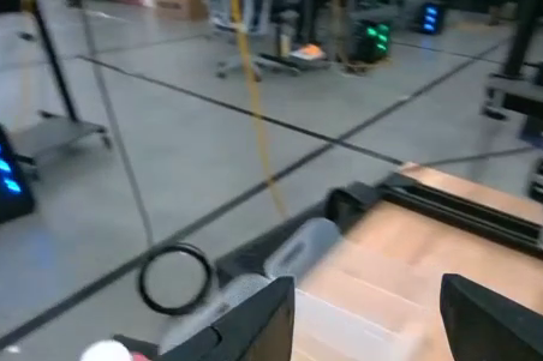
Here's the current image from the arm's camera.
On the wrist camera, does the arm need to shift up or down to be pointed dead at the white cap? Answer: down
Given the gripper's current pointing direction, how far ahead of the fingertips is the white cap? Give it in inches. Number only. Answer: 4.5
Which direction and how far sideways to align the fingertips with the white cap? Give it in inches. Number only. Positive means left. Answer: +6.3
